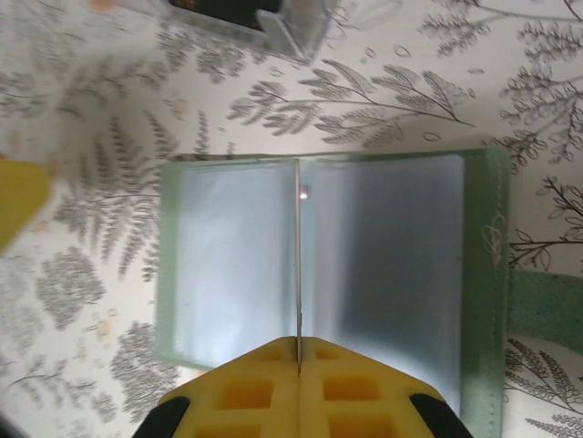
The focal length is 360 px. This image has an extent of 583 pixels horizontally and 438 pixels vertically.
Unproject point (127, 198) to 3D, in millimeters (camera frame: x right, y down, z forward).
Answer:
(-101, -12, 213)

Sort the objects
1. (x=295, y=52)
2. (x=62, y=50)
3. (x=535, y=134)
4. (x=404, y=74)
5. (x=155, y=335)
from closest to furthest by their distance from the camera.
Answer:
1. (x=535, y=134)
2. (x=404, y=74)
3. (x=295, y=52)
4. (x=155, y=335)
5. (x=62, y=50)

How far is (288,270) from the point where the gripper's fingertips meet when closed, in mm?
68

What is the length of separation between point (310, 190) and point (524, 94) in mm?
86

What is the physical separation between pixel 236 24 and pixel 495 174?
12.8cm

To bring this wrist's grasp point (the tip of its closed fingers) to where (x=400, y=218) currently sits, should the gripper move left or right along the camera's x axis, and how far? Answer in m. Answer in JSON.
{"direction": "right", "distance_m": 0.040}

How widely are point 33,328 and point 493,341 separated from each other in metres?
0.295

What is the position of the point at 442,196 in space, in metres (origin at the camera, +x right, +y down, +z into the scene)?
(0.055, -0.008, 0.132)

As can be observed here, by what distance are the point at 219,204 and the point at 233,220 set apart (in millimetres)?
12

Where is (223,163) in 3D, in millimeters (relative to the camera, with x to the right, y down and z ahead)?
(-36, -28, 180)

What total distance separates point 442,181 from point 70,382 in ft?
0.851

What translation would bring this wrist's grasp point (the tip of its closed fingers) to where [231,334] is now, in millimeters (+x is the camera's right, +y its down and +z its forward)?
(-32, 21, 81)

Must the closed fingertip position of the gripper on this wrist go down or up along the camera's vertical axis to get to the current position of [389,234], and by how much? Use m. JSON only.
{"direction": "up", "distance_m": 0.030}

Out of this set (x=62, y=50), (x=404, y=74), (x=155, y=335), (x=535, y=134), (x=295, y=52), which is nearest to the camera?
(x=535, y=134)

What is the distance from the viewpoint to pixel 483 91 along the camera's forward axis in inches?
5.01

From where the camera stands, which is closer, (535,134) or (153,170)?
(535,134)

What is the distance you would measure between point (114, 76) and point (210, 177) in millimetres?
107

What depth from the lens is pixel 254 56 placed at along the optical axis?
0.174 m

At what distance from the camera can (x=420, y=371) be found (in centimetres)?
13.3

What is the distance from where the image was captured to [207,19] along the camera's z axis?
189 mm

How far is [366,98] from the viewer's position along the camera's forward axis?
0.147 metres

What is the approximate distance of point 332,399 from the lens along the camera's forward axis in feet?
0.234

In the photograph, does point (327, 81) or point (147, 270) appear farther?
point (147, 270)

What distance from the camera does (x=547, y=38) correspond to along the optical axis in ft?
0.390

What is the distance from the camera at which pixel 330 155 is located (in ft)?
0.505

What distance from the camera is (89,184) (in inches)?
9.09

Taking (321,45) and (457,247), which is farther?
(321,45)
